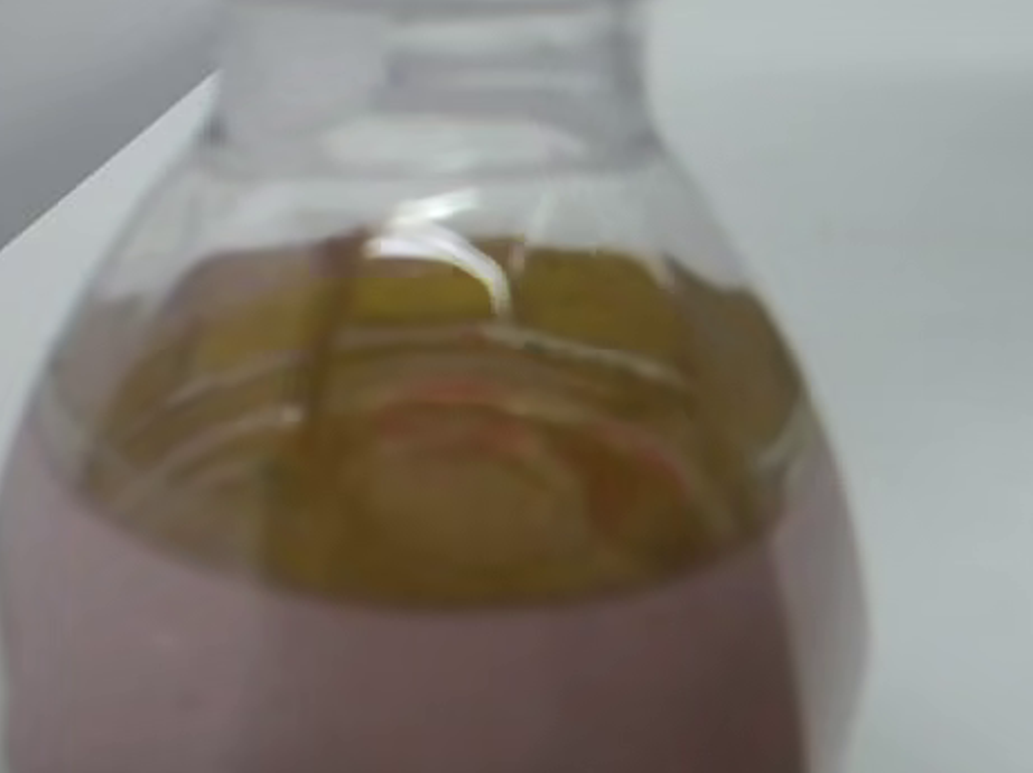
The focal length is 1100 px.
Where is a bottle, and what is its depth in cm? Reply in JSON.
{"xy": [368, 377], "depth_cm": 36.9}
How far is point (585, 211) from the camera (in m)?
0.41
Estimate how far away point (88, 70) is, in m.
0.61
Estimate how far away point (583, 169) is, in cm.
43.2
